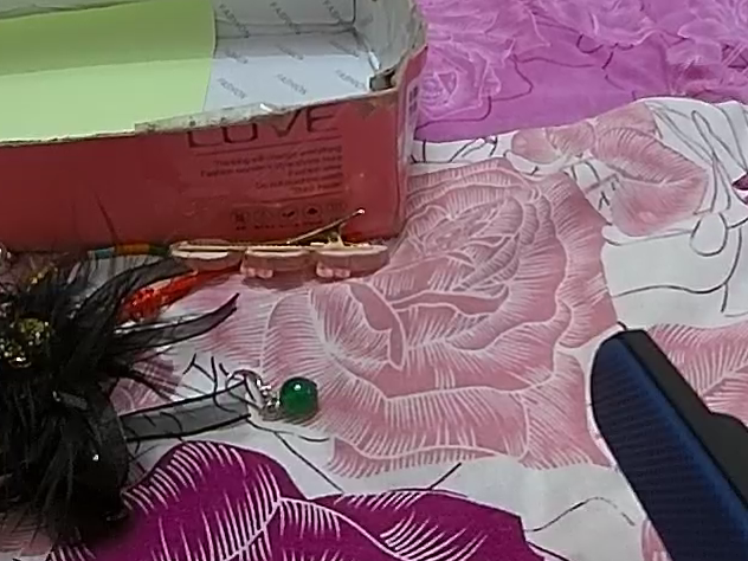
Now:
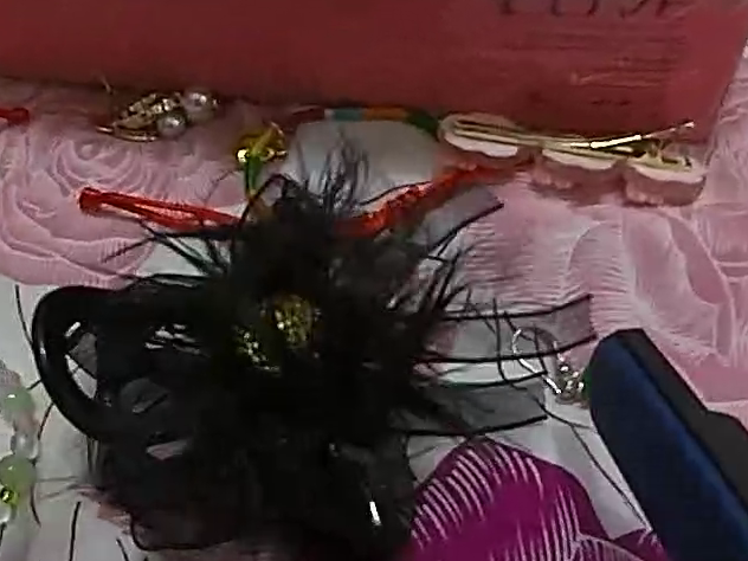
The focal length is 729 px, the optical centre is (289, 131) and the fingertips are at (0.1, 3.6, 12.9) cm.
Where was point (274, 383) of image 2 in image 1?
[12, 373]
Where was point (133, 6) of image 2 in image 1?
out of view
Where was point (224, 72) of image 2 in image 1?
[12, 229]
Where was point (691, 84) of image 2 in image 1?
[363, 186]
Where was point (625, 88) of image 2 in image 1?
[308, 198]
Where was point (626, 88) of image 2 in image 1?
[309, 198]
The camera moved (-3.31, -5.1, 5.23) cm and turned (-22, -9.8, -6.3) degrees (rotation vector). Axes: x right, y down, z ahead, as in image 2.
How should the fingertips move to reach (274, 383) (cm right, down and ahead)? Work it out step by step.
In image 1: (12, 373)
Lens distortion: significant, but it mostly cancels in the depth
Without the rotation = (12, 373) rotated by (22, 9.8, 6.3) degrees = (149, 58)
Parallax in y = 58 - 383 = -325 px
Pixels from centre = 58 - 131 = -73 px
Depth = (focal length * move down - pixels from centre * move ahead) / parallax = (729 * (-5.1) - (-73) * 5.23) / (-325) = (-3717.9 - (-381.79)) / (-325) = -3336.11 / (-325) = 10.3 cm
Right of the camera = (x - centre x) * depth / focal length = (274 - 289) * 10.3 / 729 = -0.2 cm
Down from the camera = (y - centre y) * depth / focal length = (383 - 131) * 10.3 / 729 = 3.6 cm
Offset = (right, down, depth) - fingertips = (-0.2, 3.6, 10.3) - (0.1, 3.6, 12.9) = (-0.3, 0.0, -2.6) cm
Is that point where the fingertips would close? maybe
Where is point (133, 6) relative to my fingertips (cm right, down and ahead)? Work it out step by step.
In image 1: out of view, so can't triangulate
Depth by eye ~ 16.6 cm
Right of the camera = (x - centre x) * depth / focal length = (133 - 289) * 16.6 / 729 = -3.6 cm
Down from the camera = (y - centre y) * depth / focal length = (6 - 131) * 16.6 / 729 = -2.8 cm
Offset = (right, down, depth) - fingertips = (-3.6, -2.8, 16.6) - (0.1, 3.6, 12.9) = (-3.7, -6.4, 3.7) cm
Is that point where the fingertips would close? no
